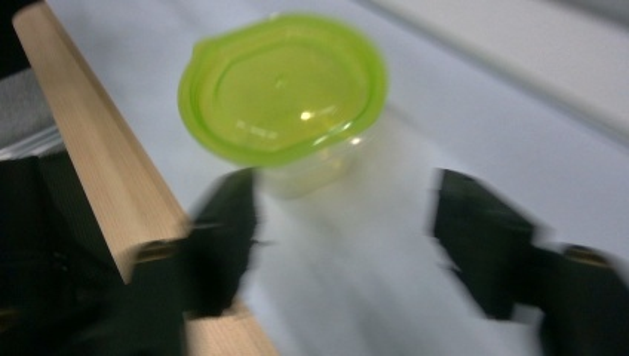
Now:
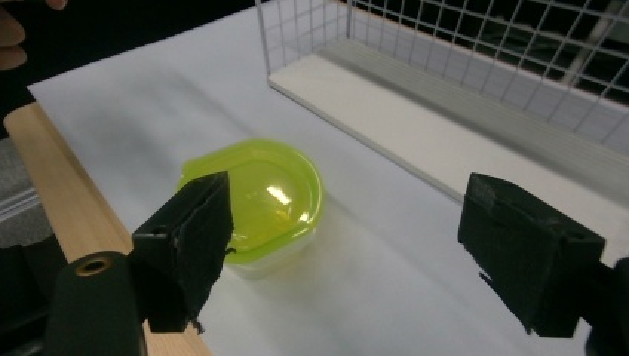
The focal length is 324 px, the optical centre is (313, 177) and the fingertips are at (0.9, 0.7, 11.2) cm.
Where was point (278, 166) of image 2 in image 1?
[322, 51]
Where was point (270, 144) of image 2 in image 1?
[311, 21]
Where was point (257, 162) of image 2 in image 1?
[294, 44]
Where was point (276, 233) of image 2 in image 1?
[313, 134]
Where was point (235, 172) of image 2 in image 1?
[262, 57]
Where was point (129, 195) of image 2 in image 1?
[141, 98]
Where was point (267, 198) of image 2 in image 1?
[304, 90]
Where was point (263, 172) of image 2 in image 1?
[301, 57]
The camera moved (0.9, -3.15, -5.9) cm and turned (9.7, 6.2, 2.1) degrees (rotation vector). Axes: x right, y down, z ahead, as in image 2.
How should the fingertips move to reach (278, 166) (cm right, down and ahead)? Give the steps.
Match in image 1: (322, 51)
Lens distortion: small
With the camera's turn undone = (322, 51) rotated by (-9.7, -6.2, -2.1) degrees = (284, 111)
Shift in y = 111 − 166 = -55 px
Pixels from centre = 111 − 177 = -66 px
Depth = (focal length × move down − pixels from centre × move ahead) ÷ shift = (324 × (-3.15) − (-66) × (-5.9)) ÷ (-55) = (-1020.6 − 389.4) ÷ (-55) = -1410 ÷ (-55) = 25.6 cm
Right of the camera = (x − centre x) × depth ÷ focal length = (278 − 313) × 25.6 ÷ 324 = -2.8 cm
Down from the camera = (y − centre y) × depth ÷ focal length = (166 − 177) × 25.6 ÷ 324 = -0.9 cm
From the fingertips = (right, down, depth) − fingertips = (-2.8, -0.9, 25.6) − (0.9, 0.7, 11.2) = (-3.7, -1.6, 14.4) cm
Between the fingers? no
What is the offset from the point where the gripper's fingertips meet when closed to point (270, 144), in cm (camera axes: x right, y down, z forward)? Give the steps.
Match in image 1: (311, 21)
Lens distortion: small
With the camera's turn undone = (311, 21) rotated by (-9.7, -6.2, -2.1) degrees = (272, 84)
Shift in y = 84 − 144 = -60 px
Pixels from centre = 84 − 177 = -93 px
Depth = (focal length × move down − pixels from centre × move ahead) ÷ shift = (324 × (-3.15) − (-93) × (-5.9)) ÷ (-60) = (-1020.6 − 548.7) ÷ (-60) = -1569.3 ÷ (-60) = 26.2 cm
Right of the camera = (x − centre x) × depth ÷ focal length = (270 − 313) × 26.2 ÷ 324 = -3.5 cm
Down from the camera = (y − centre y) × depth ÷ focal length = (144 − 177) × 26.2 ÷ 324 = -2.7 cm
From the fingertips = (right, down, depth) − fingertips = (-3.5, -2.7, 26.2) − (0.9, 0.7, 11.2) = (-4.4, -3.4, 15.0) cm
Between the fingers? no
